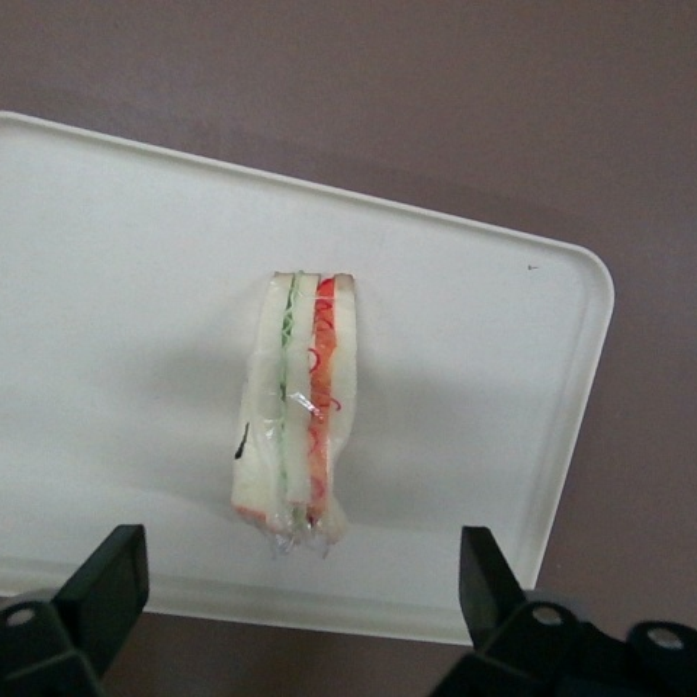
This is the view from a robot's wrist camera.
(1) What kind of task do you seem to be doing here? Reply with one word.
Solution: Grasping
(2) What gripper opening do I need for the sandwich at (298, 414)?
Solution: Probably around 5.8 cm.
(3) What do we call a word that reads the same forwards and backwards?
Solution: A word that reads the same in both directions is called a palindrome.
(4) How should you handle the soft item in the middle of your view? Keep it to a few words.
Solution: Grip gently, without squashing it.
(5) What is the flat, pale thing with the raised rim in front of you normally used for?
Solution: It is normally used for holding or carrying items such as food.
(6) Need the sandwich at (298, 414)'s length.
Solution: Estimated 14.4 cm.
